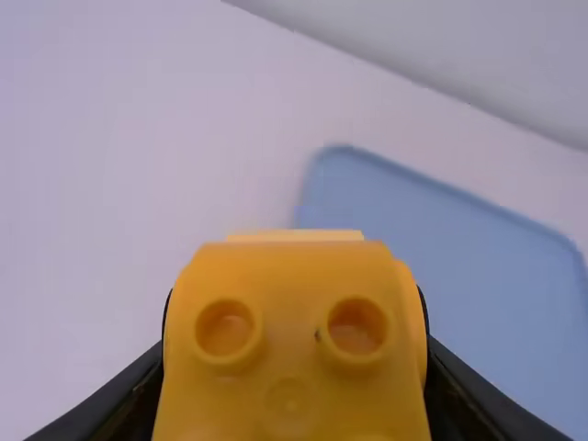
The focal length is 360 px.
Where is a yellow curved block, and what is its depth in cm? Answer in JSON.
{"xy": [295, 340], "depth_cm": 6.4}
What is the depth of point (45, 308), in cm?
20.2
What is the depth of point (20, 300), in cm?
20.0
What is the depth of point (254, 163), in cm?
28.8
